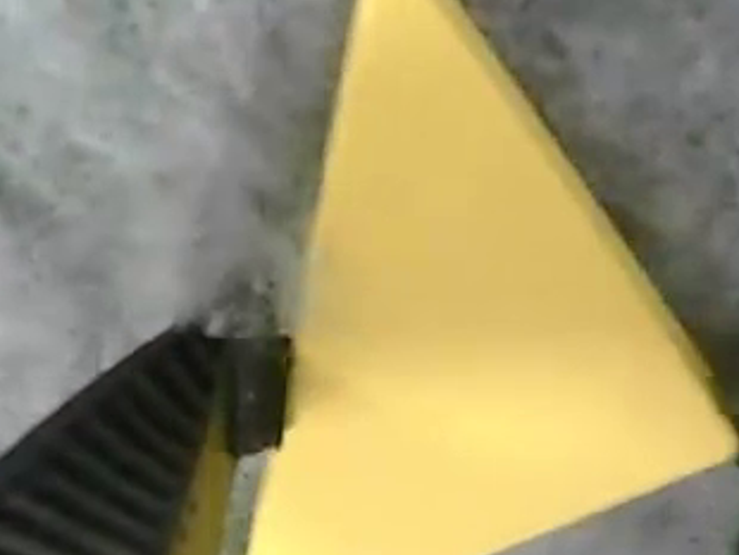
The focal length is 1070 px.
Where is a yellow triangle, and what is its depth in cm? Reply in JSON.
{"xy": [497, 379], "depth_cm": 11.0}
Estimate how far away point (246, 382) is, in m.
0.11
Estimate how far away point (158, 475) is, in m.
0.09
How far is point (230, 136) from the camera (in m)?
0.10
